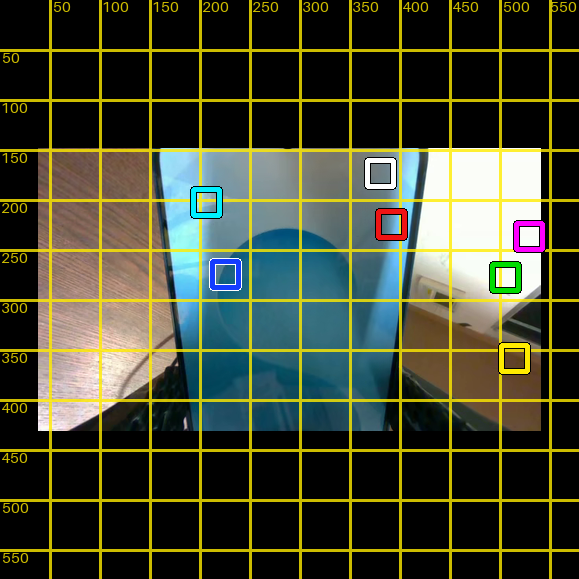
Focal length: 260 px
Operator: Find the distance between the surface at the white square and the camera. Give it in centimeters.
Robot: Roughly 7.1 cm
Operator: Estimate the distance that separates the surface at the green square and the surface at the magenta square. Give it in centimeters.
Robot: Roughly 14.0 cm
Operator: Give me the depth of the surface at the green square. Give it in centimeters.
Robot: Roughly 56.2 cm
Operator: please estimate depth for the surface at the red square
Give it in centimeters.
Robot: Roughly 7.5 cm
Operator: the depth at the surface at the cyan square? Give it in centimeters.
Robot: Roughly 7.1 cm
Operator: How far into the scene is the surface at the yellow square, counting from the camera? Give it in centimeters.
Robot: Roughly 76.8 cm
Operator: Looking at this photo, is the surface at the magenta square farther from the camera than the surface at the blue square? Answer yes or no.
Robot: Yes
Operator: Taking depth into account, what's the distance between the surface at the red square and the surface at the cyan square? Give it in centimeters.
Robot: Roughly 5.4 cm
